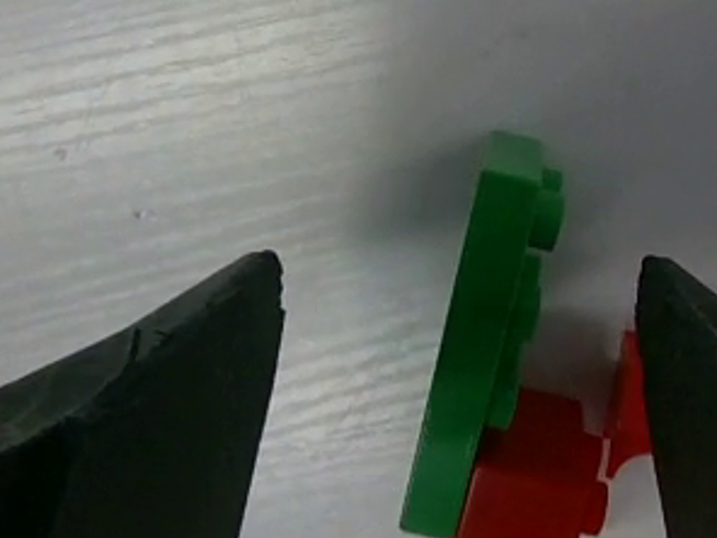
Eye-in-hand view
Query: Please report the distance between the lens and point (362, 321). No need to be exact.
Result: around 18 centimetres
Query: What's the depth to the green lego seen at (492, 340)? No need to be exact.
Result: around 15 centimetres
Query: In three-dimensional space, how far apart are point (347, 20) and the red lego seen at (524, 517)? No need to be exact.
Result: around 9 centimetres
Query: Not the pixel distance, the real one: how far is point (161, 112) from the green lego seen at (492, 340)? No need to be exact.
Result: around 7 centimetres
